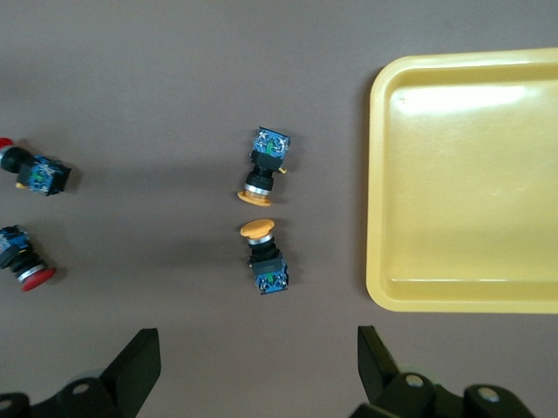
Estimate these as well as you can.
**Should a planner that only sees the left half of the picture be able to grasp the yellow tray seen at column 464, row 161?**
No.

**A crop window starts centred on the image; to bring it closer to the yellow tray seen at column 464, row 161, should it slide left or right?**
Right.

